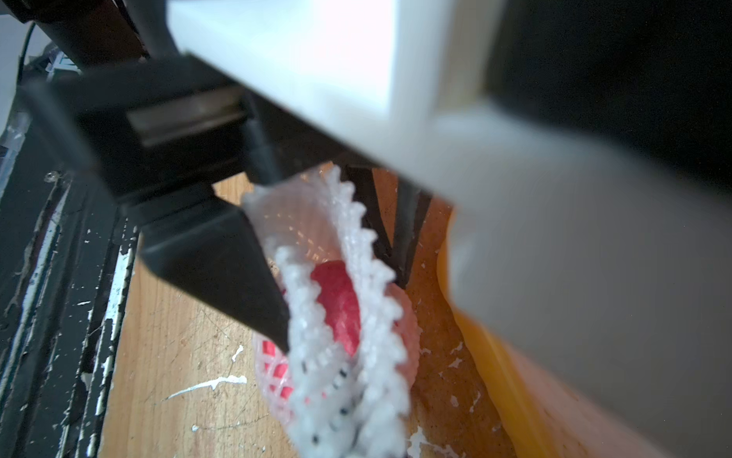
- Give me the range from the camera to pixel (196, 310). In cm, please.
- I'd estimate 19.1 centimeters.
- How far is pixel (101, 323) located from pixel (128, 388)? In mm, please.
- The distance is about 52 millimeters.
